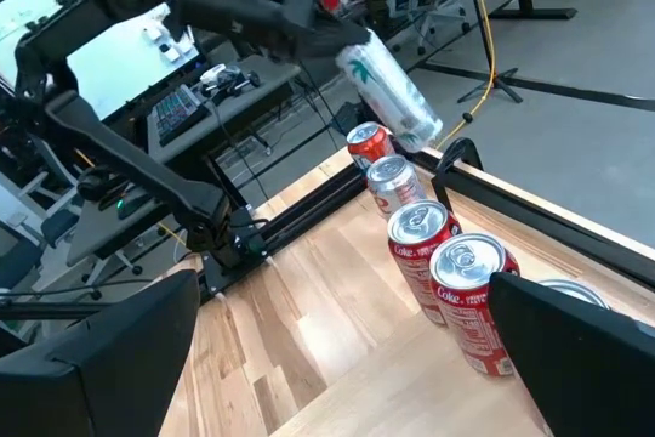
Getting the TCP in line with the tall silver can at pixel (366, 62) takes 4.7 centimeters right and 6.6 centimeters up.
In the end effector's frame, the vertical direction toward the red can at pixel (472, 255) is down.
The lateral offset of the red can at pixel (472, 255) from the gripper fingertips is 10.5 centimeters right.
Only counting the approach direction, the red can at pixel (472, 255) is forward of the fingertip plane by 17.0 centimeters.
